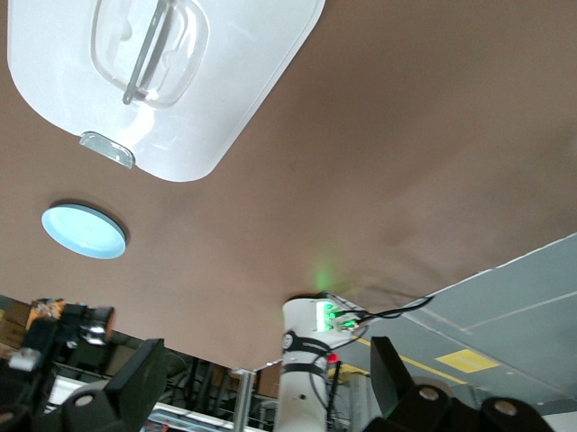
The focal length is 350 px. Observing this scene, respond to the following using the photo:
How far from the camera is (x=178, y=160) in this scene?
44.4cm

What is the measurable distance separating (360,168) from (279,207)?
0.608ft

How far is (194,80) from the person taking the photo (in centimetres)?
36.5

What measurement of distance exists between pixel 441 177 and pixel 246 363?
1131 mm

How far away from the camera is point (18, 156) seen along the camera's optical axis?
26.48 inches

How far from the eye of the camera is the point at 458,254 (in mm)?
768

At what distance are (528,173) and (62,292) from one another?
1283mm

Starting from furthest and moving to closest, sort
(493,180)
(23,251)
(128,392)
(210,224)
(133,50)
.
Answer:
(23,251)
(210,224)
(493,180)
(133,50)
(128,392)

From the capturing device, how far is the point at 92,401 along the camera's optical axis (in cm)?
10.4

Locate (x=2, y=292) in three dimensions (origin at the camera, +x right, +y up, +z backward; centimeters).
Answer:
(-95.5, -24.8, -114.5)

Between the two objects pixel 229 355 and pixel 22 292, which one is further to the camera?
pixel 229 355

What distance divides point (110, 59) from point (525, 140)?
0.587 m

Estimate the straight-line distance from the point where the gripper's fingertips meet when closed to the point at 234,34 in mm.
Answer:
288

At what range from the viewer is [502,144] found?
0.552 metres

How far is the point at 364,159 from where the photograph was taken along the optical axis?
23.60 inches

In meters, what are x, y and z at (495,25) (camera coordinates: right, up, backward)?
(0.255, 0.239, -0.430)

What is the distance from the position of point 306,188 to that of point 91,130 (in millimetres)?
368

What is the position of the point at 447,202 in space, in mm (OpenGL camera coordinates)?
(296, 29, -655)

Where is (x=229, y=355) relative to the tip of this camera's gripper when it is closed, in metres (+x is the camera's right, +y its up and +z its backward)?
(-0.229, -0.482, -1.204)

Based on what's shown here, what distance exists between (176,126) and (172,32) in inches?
4.14

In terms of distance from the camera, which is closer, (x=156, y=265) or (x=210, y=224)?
(x=210, y=224)

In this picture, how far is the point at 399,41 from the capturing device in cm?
45.4

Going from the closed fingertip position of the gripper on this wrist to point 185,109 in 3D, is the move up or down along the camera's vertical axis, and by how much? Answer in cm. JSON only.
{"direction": "up", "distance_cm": 18.1}

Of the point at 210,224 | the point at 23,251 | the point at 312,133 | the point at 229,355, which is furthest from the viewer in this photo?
the point at 229,355

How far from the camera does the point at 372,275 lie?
2.820 ft

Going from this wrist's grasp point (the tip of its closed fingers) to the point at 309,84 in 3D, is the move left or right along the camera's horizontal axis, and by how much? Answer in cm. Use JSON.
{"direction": "right", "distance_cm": 3.9}

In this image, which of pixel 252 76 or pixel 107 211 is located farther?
pixel 107 211
